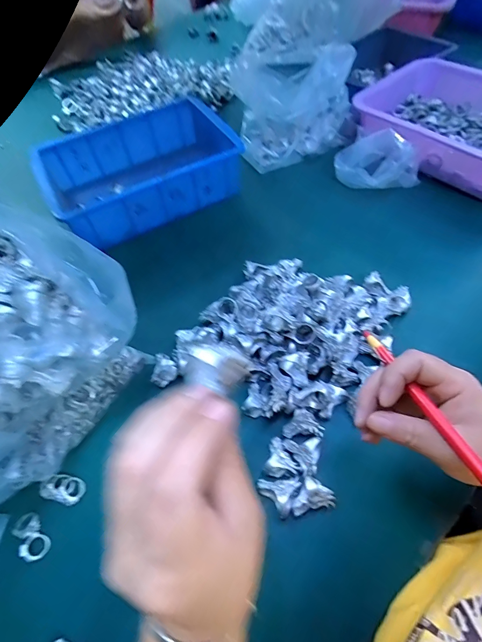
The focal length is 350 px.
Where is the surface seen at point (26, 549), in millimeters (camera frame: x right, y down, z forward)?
(-197, 210, 317)

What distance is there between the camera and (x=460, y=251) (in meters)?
0.48

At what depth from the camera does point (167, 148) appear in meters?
0.67

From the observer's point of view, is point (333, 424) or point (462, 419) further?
point (333, 424)

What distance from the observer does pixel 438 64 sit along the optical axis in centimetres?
54.8

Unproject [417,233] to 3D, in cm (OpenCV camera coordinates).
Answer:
(25.9, -12.9, 50.7)

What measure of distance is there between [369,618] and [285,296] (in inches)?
11.99

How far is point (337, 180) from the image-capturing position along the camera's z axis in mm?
574

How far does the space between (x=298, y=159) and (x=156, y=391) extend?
1.596 feet

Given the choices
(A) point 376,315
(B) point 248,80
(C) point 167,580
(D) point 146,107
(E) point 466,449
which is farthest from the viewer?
(D) point 146,107

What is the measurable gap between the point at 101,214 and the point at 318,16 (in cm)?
78.7

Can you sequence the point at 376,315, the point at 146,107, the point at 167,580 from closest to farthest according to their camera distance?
the point at 167,580 < the point at 376,315 < the point at 146,107

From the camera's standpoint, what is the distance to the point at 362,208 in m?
0.54

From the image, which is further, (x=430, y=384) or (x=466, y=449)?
(x=430, y=384)

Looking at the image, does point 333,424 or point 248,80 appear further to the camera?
point 248,80

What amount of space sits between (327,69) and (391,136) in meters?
0.23

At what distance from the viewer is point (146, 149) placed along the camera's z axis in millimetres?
653

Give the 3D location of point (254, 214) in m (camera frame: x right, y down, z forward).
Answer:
(0.022, -0.177, 0.572)

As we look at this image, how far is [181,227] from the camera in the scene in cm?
56.5

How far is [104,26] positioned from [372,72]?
2.151ft

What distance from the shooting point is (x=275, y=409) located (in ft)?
1.14

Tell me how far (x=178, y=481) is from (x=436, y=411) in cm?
18.4

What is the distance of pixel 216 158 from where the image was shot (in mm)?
524
